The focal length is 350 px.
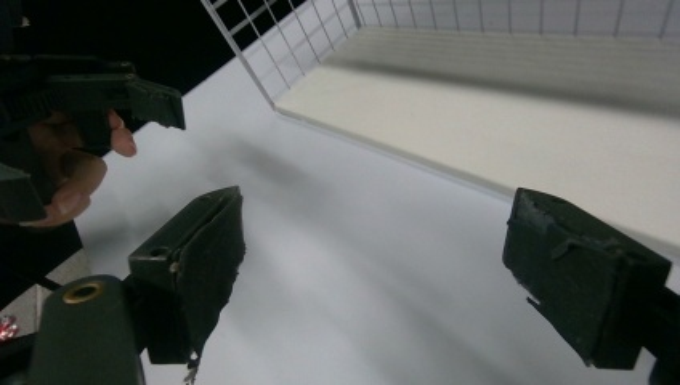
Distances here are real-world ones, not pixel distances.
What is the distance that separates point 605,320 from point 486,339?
0.12 m

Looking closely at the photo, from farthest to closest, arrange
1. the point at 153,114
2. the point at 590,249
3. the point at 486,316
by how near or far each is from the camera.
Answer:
the point at 153,114, the point at 486,316, the point at 590,249

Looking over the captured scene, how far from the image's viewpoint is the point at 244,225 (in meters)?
0.29

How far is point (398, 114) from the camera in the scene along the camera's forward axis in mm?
287

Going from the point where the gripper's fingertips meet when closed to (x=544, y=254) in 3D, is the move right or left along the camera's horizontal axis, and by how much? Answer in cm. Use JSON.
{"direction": "right", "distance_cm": 3.9}

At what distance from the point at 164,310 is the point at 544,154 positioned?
21.9 centimetres

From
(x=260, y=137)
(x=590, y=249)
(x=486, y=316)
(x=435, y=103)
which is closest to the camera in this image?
(x=590, y=249)

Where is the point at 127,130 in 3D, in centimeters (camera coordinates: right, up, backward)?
(-14.5, 4.2, -23.8)

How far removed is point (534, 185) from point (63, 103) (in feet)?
0.93

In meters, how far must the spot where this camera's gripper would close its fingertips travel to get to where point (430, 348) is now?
0.10

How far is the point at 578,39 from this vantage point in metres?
0.26

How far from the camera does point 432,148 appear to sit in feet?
0.81

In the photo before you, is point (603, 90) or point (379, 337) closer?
point (379, 337)

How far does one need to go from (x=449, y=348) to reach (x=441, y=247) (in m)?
0.06

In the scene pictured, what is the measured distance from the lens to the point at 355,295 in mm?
213

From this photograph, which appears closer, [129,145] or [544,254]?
[544,254]

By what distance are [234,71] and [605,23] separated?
17.56 inches

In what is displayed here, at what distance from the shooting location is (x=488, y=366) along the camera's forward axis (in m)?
0.16

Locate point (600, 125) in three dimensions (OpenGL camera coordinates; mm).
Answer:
(157, 40, -207)

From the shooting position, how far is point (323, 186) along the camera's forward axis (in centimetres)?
28.7

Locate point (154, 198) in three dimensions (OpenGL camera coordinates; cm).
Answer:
(-20.0, -0.6, -37.6)

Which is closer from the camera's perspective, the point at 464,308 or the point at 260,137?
the point at 464,308

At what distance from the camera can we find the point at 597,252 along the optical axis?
2.60 inches

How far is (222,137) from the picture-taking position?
1.337 feet

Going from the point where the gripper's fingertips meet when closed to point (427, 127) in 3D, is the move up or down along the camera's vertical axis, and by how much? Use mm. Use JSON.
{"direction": "up", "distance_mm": 55}

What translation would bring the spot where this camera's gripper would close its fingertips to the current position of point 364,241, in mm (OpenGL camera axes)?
(8, -27, -124)

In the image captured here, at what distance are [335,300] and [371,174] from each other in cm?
10.4
